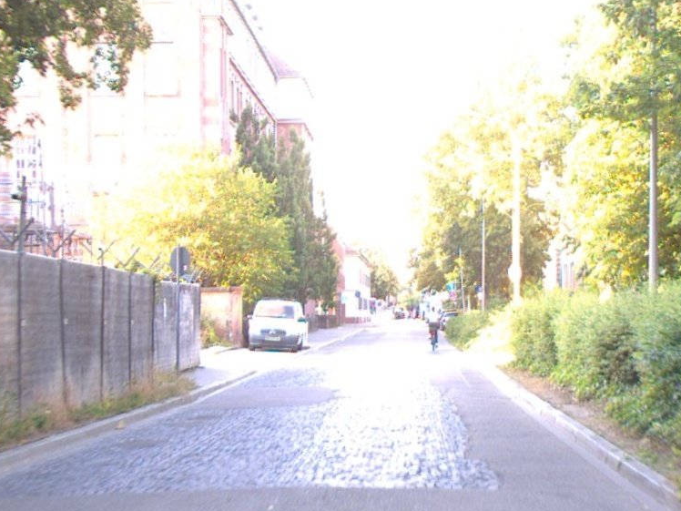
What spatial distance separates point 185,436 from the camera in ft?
70.6

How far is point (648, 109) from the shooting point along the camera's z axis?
25674mm

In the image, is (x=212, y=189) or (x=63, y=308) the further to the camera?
(x=212, y=189)

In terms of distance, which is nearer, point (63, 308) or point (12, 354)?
point (12, 354)

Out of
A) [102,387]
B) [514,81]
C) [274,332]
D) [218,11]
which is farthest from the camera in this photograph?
[218,11]

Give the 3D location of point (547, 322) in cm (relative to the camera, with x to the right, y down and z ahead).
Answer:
(489, 151, 3445)

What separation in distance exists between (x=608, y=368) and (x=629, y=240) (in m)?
19.4

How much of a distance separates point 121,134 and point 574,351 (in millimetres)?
46368

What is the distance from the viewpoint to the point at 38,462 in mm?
16975

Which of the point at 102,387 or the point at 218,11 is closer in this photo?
the point at 102,387

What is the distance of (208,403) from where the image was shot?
30666 millimetres

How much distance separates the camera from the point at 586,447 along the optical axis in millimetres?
17426

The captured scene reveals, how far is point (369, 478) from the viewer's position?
1441 cm

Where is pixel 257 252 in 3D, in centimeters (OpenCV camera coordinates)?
(-337, -9, 6039)

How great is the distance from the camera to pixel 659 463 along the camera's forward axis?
14269 mm

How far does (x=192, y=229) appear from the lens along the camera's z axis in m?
59.0

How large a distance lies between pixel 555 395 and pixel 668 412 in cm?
1190

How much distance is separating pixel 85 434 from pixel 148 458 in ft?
8.85

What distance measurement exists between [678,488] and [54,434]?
31.9ft

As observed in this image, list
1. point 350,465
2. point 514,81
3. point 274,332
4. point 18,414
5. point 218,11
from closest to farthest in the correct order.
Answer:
point 350,465 → point 18,414 → point 274,332 → point 514,81 → point 218,11

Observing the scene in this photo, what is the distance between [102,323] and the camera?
23.3 meters

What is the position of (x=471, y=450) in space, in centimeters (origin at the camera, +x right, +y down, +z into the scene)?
(156, 224, 1755)

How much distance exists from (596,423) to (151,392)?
9.28m
